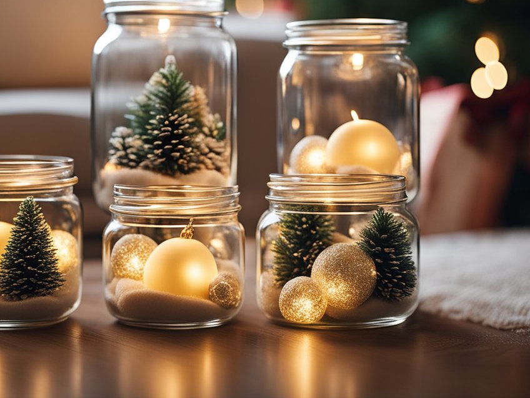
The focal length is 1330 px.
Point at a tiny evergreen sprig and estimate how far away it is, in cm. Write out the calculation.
Pixel: (29, 257)
Endpoints: (25, 298), (32, 197)
Size in pixels = sqrt((32 - 25)^2 + (298 - 197)^2) = 101 px
Actual size ≈ 7.0 cm
Depth = focal length * actual size / size in pixels = 1330 * 7.0 / 101 = 92.2 cm
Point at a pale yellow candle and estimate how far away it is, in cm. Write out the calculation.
Pixel: (363, 145)
Endpoints: (327, 140), (400, 152)
Size in pixels = sqrt((400 - 327)^2 + (152 - 140)^2) = 74 px
Actual size ≈ 5.5 cm
Depth = focal length * actual size / size in pixels = 1330 * 5.5 / 74 = 98.9 cm
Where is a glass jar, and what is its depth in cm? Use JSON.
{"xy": [164, 92], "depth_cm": 102.2}
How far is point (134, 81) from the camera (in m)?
1.10
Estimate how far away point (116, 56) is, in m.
1.11
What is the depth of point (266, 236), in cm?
93.6
